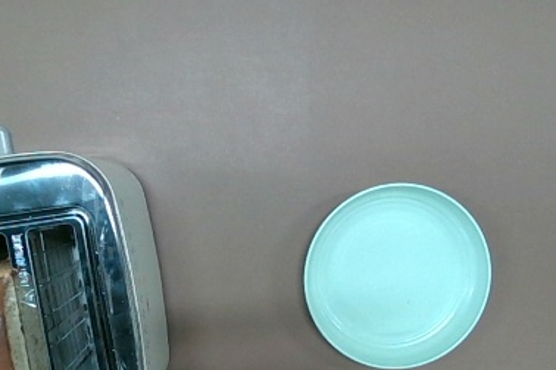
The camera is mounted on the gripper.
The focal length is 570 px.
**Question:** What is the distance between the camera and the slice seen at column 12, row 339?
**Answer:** 40.0 cm

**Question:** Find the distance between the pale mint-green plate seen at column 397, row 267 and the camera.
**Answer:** 61.1 cm

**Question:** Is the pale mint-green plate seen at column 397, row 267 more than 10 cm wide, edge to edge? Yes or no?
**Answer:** Yes

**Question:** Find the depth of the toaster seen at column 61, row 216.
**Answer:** 42.3 cm

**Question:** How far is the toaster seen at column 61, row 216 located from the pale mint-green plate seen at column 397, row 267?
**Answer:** 36.0 cm

